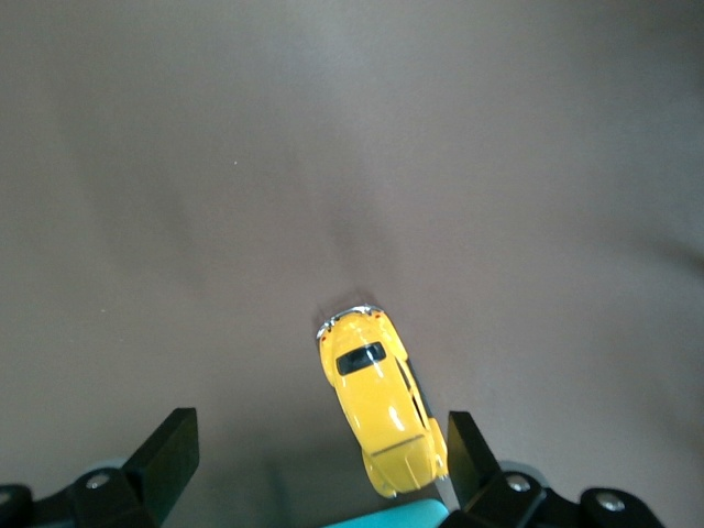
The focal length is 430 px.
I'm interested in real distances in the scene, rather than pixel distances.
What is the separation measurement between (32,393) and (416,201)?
10.22 inches

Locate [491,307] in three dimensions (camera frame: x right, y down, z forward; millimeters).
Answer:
(80, 25, 250)

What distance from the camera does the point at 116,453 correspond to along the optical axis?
25.8 centimetres

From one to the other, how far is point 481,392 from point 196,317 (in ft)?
0.576

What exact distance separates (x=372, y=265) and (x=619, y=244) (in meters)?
0.146

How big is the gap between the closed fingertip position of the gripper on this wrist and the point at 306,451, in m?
0.108

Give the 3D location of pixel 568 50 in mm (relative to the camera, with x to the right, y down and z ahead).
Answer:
(123, -125, 243)

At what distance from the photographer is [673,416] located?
9.90 inches

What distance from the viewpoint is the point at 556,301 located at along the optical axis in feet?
0.819

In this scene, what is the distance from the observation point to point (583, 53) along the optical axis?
0.799 feet

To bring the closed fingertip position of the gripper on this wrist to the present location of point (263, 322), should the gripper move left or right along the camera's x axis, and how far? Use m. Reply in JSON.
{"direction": "left", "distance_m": 0.043}

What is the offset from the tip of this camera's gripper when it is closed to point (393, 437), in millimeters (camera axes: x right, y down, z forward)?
(31, 31, 62)

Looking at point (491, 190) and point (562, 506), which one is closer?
point (562, 506)

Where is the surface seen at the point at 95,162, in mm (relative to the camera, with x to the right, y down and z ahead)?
(-154, -61, 250)

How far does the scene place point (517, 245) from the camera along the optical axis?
249 mm

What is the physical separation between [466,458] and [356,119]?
0.191 metres

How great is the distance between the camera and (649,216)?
247mm

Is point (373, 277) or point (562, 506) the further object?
point (373, 277)

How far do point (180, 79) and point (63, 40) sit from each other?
0.240 feet

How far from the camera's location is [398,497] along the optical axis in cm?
25.5

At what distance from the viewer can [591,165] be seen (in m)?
0.246

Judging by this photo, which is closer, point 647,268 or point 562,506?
point 562,506

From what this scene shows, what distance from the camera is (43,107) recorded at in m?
0.249

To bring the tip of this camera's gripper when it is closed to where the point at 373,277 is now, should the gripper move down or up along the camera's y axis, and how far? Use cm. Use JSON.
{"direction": "up", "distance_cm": 5.3}

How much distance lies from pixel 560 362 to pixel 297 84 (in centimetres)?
22.5
